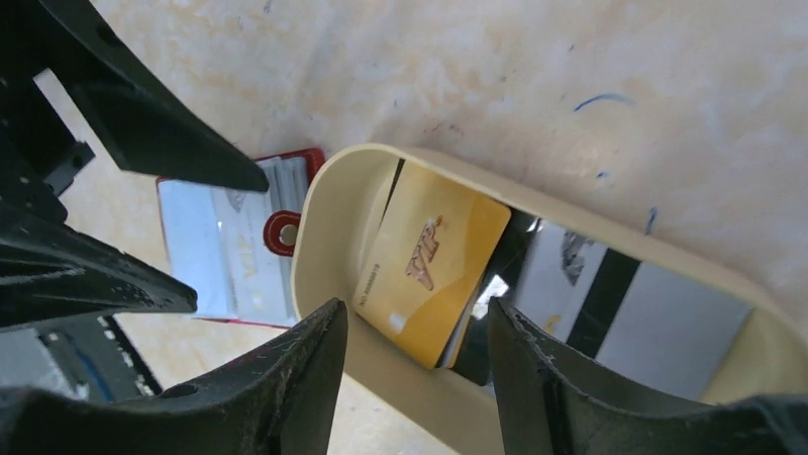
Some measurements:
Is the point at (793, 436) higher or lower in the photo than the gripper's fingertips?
In the photo, the point at (793, 436) appears lower than the gripper's fingertips.

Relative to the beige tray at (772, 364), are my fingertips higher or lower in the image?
The fingertips are higher in the image.

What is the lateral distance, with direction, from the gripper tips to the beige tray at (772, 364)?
Looks like 12.2 centimeters right.

